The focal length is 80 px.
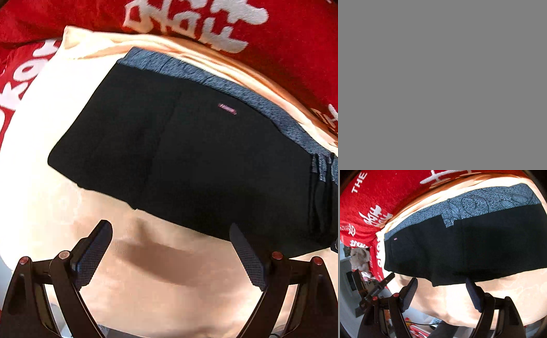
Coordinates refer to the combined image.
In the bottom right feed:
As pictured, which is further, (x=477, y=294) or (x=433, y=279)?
(x=433, y=279)

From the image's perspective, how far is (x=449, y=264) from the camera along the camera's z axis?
0.585 feet

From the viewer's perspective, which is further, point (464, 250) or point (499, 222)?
point (464, 250)

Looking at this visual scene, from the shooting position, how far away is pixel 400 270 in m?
0.289

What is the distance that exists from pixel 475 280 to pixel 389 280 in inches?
12.13

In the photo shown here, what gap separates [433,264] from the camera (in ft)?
0.668

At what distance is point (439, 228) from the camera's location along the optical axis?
178 mm

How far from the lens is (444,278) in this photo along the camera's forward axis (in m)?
0.189

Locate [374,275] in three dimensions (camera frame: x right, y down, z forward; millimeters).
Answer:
(-888, 222, 773)

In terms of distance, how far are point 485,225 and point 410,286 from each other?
15.8cm

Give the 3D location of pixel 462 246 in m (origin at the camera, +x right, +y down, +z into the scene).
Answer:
(0.042, -0.023, 0.155)

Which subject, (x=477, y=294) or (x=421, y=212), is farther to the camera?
(x=421, y=212)

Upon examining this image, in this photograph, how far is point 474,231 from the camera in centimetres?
13.6

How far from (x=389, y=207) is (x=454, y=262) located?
0.281 meters

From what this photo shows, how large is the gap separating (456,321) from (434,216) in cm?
34.3

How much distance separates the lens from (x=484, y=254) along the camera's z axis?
13.4cm

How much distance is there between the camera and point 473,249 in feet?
0.472
